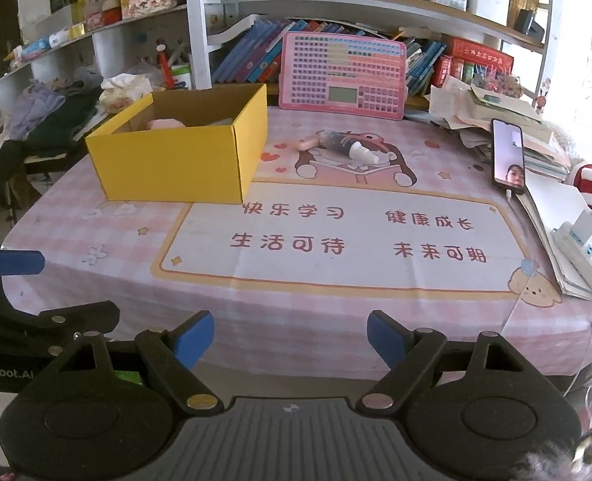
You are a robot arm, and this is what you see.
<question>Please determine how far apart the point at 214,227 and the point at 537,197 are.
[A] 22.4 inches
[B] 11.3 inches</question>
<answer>A</answer>
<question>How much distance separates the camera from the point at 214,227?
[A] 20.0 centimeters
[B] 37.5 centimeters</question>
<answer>B</answer>
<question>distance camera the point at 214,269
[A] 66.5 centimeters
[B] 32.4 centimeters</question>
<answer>B</answer>
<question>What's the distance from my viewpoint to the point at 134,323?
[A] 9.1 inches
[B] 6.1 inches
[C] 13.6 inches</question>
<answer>C</answer>
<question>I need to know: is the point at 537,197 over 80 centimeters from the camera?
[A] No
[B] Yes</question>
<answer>A</answer>
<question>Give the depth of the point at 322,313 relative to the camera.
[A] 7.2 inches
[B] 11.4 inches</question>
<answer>B</answer>
